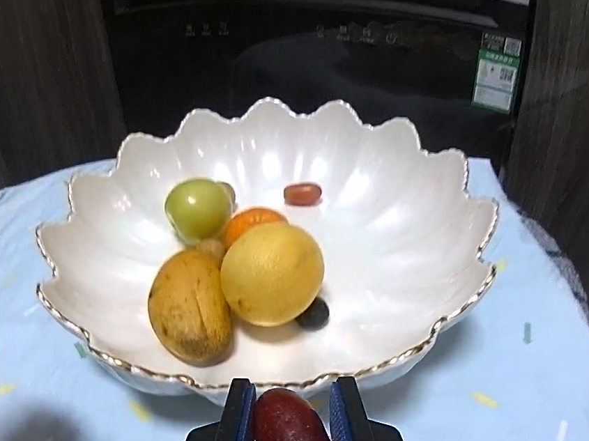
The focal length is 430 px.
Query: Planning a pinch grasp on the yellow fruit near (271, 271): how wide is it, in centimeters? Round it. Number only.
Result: 6
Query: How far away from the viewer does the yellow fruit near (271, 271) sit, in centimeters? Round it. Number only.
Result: 22
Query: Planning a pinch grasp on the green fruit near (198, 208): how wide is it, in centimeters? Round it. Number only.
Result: 4
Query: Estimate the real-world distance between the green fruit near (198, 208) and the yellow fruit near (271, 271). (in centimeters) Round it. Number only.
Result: 10
